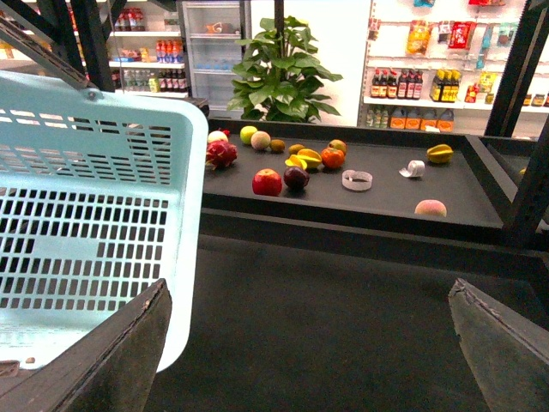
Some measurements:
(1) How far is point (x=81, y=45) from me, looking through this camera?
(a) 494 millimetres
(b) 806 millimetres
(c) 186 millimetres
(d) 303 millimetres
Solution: b
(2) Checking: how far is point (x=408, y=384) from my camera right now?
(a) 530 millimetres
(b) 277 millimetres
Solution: a
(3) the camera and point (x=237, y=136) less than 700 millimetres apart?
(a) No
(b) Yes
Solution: a
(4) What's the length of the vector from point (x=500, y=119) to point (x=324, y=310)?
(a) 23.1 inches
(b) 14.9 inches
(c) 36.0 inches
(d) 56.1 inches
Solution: d
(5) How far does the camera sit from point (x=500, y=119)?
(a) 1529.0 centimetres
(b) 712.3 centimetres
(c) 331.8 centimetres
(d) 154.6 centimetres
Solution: d
